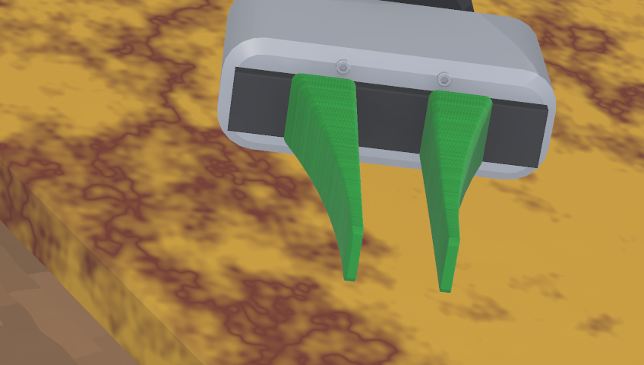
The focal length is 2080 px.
1. Tell me the distance from the viewpoint to point 223,29. [cm] Leave out the unit.
100.0
2. Distance of point 513,147 from the lens in cm? Leave out the unit.
69.6
3. Report the depth value at point 550,163. [cm] Leave out the unit.
95.8
